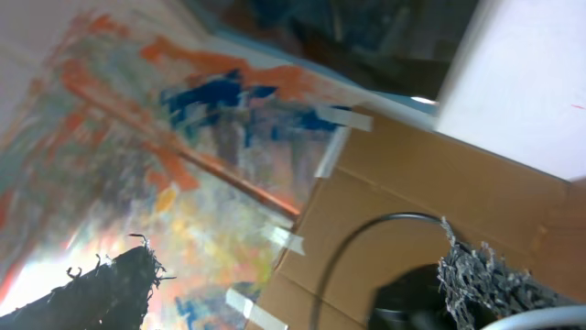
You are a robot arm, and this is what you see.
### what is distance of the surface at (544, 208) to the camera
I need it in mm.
About 778 millimetres

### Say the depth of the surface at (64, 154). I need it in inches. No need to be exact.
About 52 inches

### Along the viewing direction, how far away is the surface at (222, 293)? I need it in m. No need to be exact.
About 0.98 metres

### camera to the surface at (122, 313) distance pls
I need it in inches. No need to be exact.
About 3 inches

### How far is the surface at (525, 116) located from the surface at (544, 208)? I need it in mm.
About 327 millimetres

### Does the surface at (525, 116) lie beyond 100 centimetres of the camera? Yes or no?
No

